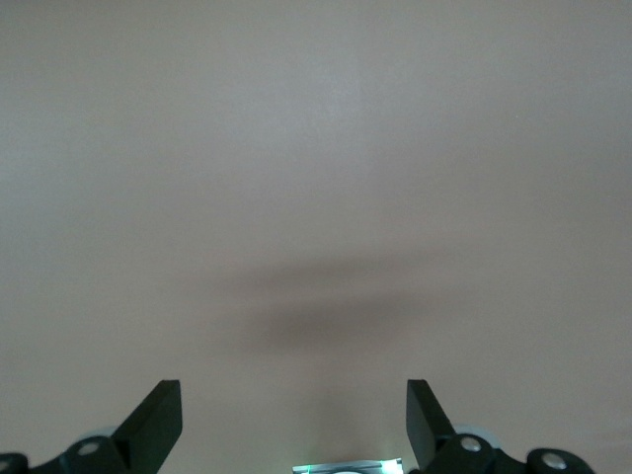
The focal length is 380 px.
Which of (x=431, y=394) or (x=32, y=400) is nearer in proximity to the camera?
(x=431, y=394)

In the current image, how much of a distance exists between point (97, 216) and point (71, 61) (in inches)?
9.10

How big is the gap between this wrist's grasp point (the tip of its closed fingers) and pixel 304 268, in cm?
44.5

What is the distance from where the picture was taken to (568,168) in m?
0.570

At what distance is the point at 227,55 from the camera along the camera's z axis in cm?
55.5

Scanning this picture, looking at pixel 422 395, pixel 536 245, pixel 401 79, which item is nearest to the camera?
pixel 422 395

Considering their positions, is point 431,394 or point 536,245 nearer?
point 431,394

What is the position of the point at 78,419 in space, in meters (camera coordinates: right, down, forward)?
(-0.424, 0.313, 0.668)

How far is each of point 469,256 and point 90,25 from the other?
2.174 ft

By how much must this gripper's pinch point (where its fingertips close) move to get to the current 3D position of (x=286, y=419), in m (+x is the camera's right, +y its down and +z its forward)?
(-0.045, 0.245, 0.493)

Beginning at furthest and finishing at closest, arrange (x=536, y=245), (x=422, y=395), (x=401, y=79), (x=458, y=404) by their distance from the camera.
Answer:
1. (x=458, y=404)
2. (x=536, y=245)
3. (x=401, y=79)
4. (x=422, y=395)

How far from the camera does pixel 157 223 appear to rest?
602 millimetres

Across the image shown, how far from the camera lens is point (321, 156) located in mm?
577

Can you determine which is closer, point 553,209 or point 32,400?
point 553,209

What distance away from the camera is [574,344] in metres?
0.619

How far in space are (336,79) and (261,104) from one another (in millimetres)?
116

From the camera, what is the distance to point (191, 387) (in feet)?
2.138

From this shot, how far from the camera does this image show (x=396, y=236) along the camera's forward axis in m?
0.595

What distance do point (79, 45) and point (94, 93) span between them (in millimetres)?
68

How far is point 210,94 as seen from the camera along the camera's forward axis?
56.5 cm

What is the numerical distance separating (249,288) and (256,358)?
4.80 inches

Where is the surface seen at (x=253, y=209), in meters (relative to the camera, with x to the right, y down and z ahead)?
(-0.102, -0.049, 0.594)

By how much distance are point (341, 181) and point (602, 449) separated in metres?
0.641

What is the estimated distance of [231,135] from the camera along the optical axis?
575 mm

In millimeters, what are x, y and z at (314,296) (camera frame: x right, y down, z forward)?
(-7, 89, 616)

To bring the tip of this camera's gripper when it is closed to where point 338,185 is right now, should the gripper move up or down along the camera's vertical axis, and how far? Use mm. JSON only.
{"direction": "up", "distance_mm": 148}

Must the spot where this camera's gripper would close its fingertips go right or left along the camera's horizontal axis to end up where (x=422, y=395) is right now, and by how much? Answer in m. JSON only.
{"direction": "right", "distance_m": 0.046}
